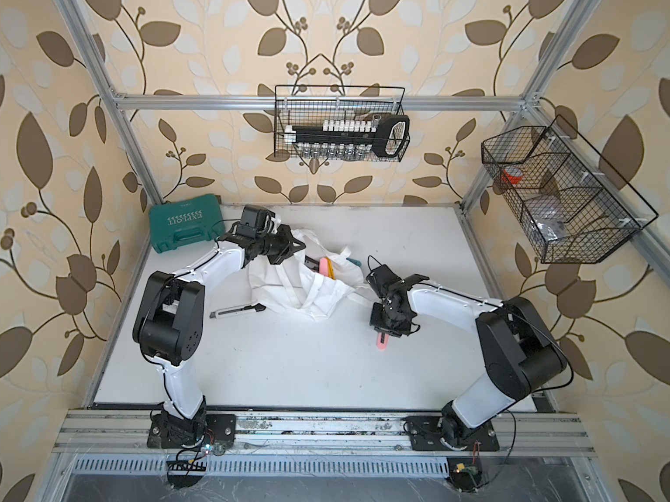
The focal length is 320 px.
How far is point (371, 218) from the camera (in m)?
1.229
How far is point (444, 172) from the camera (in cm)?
114.8
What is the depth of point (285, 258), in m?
0.854
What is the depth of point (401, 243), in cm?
112.4
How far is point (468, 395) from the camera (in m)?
0.602
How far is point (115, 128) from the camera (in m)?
0.981
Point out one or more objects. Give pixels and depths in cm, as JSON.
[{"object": "silver black utility knife", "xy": [242, 308], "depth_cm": 95.5}, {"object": "red item in basket", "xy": [512, 174], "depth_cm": 88.7}, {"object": "black socket bit holder", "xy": [329, 140], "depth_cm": 87.0}, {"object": "green plastic tool case", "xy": [198, 219], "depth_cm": 112.2}, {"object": "aluminium front rail", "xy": [524, 434], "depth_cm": 76.3}]
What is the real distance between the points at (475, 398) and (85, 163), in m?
1.036
